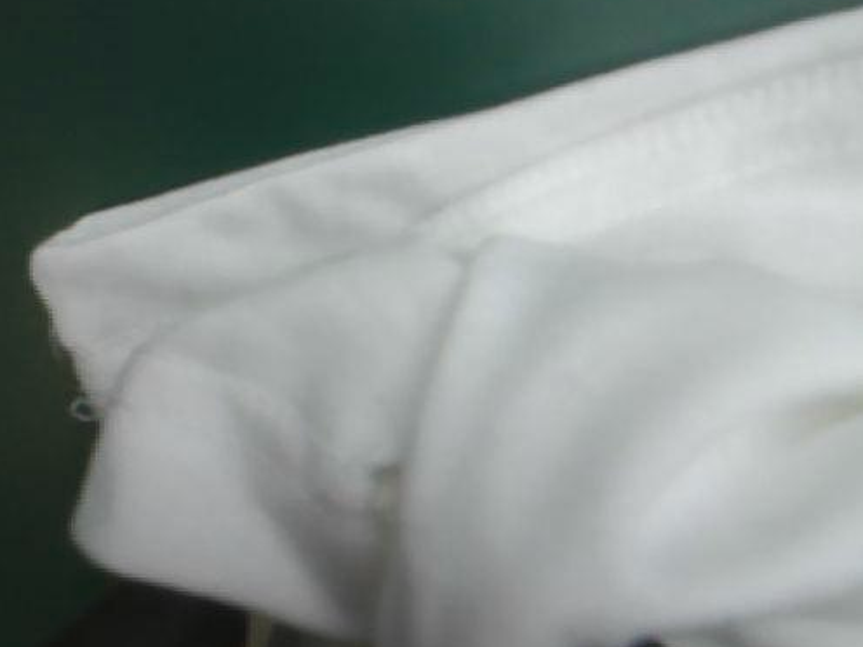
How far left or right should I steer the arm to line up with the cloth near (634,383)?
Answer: Best guess: 3.6 centimetres right.
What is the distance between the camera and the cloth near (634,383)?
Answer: Somewhere near 11.2 centimetres.
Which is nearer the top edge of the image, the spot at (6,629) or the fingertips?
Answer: The fingertips are closer to the top edge than the spot at (6,629).
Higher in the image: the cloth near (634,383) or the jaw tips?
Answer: In the image, the cloth near (634,383) appears higher than the jaw tips.
